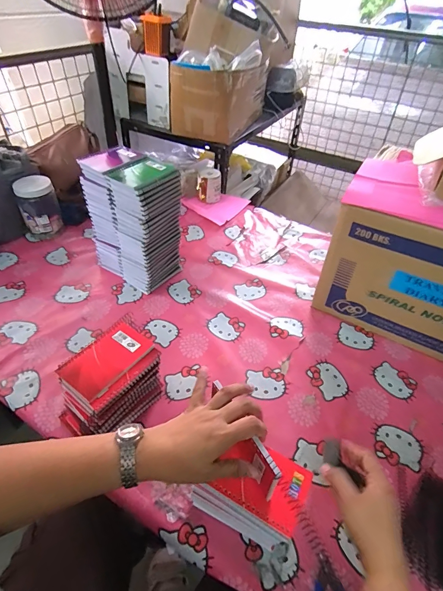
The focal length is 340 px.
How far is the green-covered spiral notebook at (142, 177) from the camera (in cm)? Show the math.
Edges: (104, 175), (179, 173)
Actual span ≈ 16.2 cm
Apparent span = √((179 − 104)² + (175 − 173)²) = 75 px
Depth = focal length × actual span / apparent span = 340 × 16.2 / 75 = 73.4 cm
